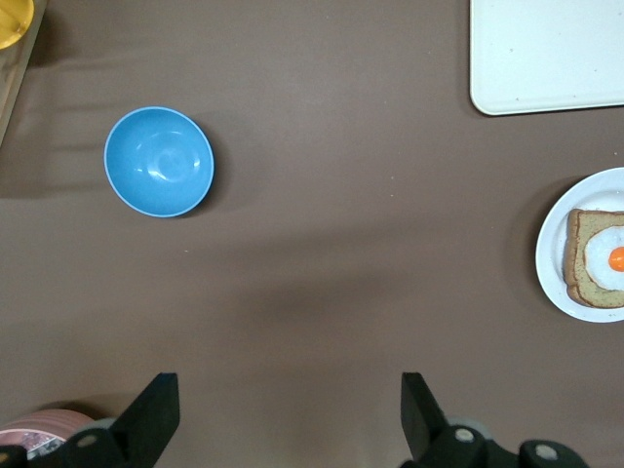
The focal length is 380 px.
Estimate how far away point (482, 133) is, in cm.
51.4
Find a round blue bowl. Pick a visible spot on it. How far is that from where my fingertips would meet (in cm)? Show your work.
Where the fingertips would meet: pixel (291, 381), depth ≈ 16.4 cm
Round blue bowl: pixel (159, 161), depth ≈ 50.6 cm
Forward = object depth - fingertip depth = 50.6 - 16.4 = 34.2 cm
Right of the fingertips ≈ -19.9 cm
Down from the fingertips ≈ -16.6 cm
Straight-line distance = sqrt(forward^2 + right^2 + down^2) = sqrt(34.2^2 + (-19.9)^2 + (-16.6)^2) = 42.9 cm
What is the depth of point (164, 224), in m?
0.532
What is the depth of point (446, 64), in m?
0.496
